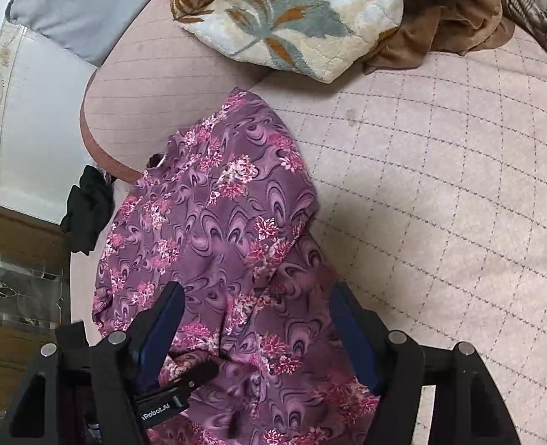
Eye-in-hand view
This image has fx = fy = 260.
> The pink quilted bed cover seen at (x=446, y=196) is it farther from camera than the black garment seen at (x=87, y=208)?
No.
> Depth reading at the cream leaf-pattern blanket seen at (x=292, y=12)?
Approximately 17.7 cm.
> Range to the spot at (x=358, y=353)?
Approximately 8.0 cm.
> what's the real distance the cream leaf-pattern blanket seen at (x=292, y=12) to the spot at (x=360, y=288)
Approximately 25.3 cm.
